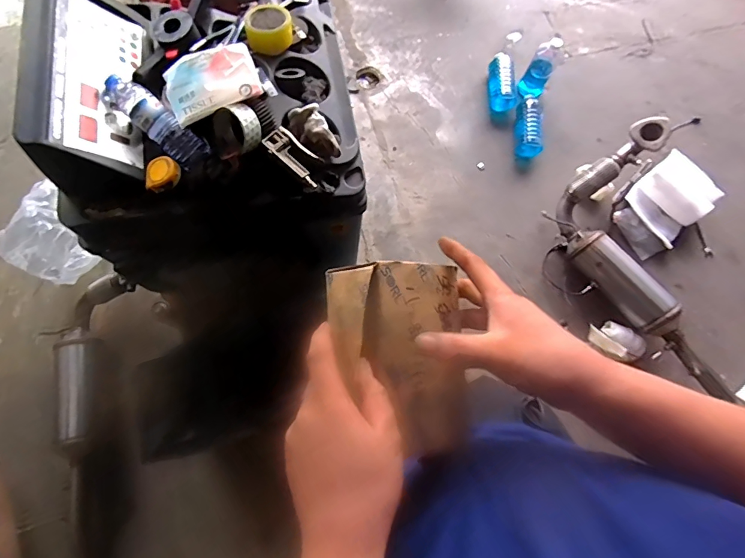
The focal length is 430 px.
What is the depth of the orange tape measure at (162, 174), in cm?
76.3
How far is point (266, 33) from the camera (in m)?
0.846
